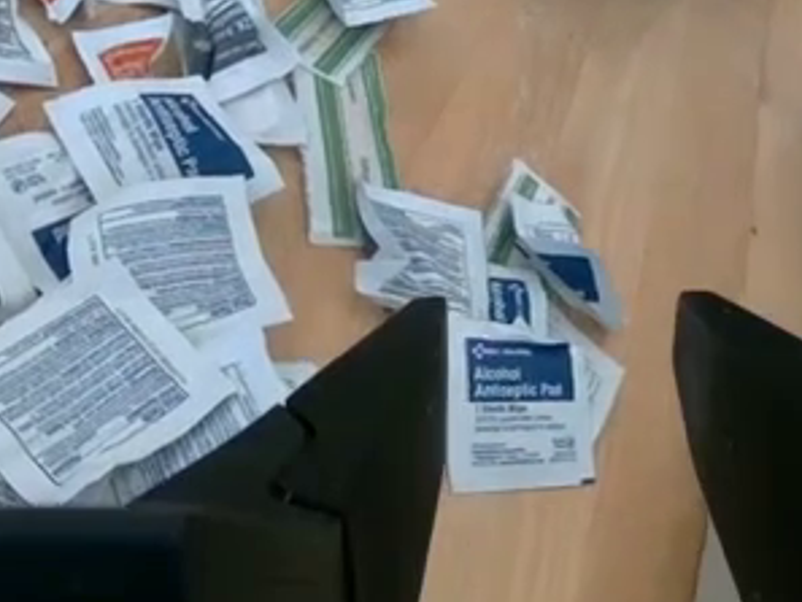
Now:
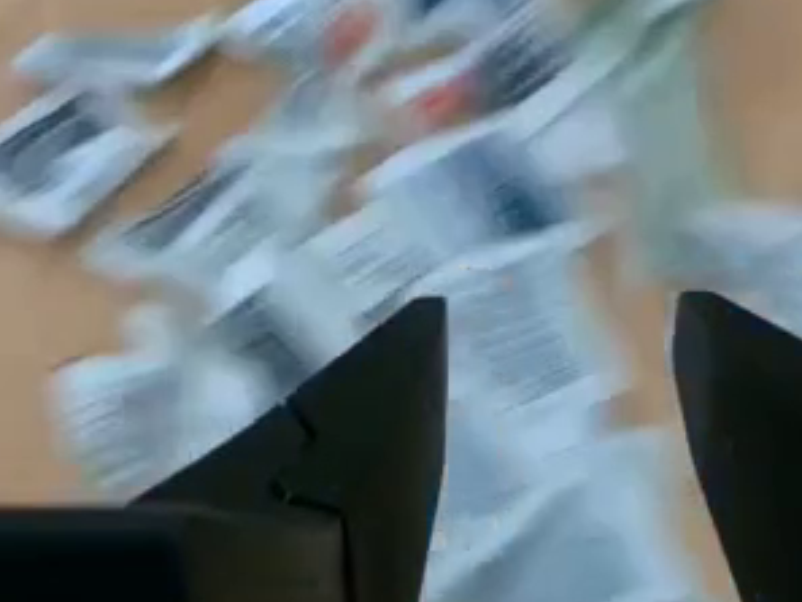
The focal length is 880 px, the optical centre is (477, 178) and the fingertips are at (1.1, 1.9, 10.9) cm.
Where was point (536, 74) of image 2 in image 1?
[228, 53]
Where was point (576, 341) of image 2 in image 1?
[251, 276]
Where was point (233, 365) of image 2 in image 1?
out of view
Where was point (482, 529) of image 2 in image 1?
[136, 432]
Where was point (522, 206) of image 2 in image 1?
[202, 158]
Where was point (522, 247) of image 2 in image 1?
[203, 191]
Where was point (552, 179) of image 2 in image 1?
[235, 140]
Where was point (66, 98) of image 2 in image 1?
out of view
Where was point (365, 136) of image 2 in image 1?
[50, 71]
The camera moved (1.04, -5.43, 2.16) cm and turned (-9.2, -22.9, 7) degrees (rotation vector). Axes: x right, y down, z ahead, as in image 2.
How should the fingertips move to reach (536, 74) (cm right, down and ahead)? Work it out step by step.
Match in image 1: (228, 53)
Lens distortion: small
Corrected for the turn = (228, 53) rotated by (9.2, 22.9, -7) degrees = (562, -80)
Shift in y = -80 - 74 = -154 px
Pixels from centre = -80 - 178 = -258 px
Depth = (focal length * move down - pixels from centre * move ahead) / shift = (880 * (-5.43) - (-258) * 2.16) / (-154) = (-4778.4 - (-557.28)) / (-154) = -4221.12 / (-154) = 27.4 cm
Right of the camera = (x - centre x) * depth / focal length = (536 - 477) * 27.4 / 880 = 1.8 cm
Down from the camera = (y - centre y) * depth / focal length = (74 - 178) * 27.4 / 880 = -3.2 cm
From the fingertips = (right, down, depth) - fingertips = (1.8, -3.2, 27.4) - (1.1, 1.9, 10.9) = (0.7, -5.1, 16.5) cm
Between the fingers? no
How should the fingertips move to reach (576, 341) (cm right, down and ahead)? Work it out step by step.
Match in image 1: (251, 276)
Lens distortion: small
Corrected for the turn = (251, 276) rotated by (9.2, 22.9, -7) degrees = (613, 137)
Shift in y = 137 - 341 = -204 px
Pixels from centre = 137 - 178 = -41 px
Depth = (focal length * move down - pixels from centre * move ahead) / shift = (880 * (-5.43) - (-41) * 2.16) / (-204) = (-4778.4 - (-88.56)) / (-204) = -4689.84 / (-204) = 23.0 cm
Right of the camera = (x - centre x) * depth / focal length = (576 - 477) * 23.0 / 880 = 2.6 cm
Down from the camera = (y - centre y) * depth / focal length = (341 - 178) * 23.0 / 880 = 4.3 cm
From the fingertips = (right, down, depth) - fingertips = (2.6, 4.3, 23.0) - (1.1, 1.9, 10.9) = (1.5, 2.4, 12.1) cm
Between the fingers? no
